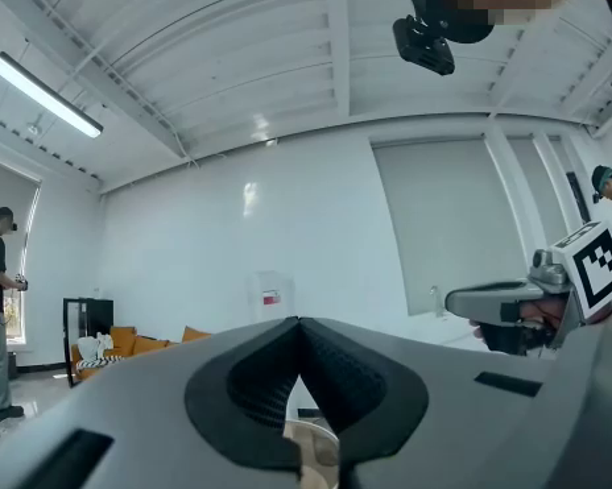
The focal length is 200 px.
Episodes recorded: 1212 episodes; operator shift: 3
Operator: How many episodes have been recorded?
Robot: 1212 episodes
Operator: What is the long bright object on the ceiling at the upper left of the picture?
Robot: A tube light fixture
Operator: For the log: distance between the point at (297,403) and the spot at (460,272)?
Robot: 6.3ft
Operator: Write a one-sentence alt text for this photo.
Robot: A wide-angle view over a grey and black gripper in a bright white room, with a second gripper at the right and a person standing at the far left.
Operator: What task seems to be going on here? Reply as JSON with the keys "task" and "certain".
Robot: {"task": "using hand-held grippers, exact goal unclear", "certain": false}
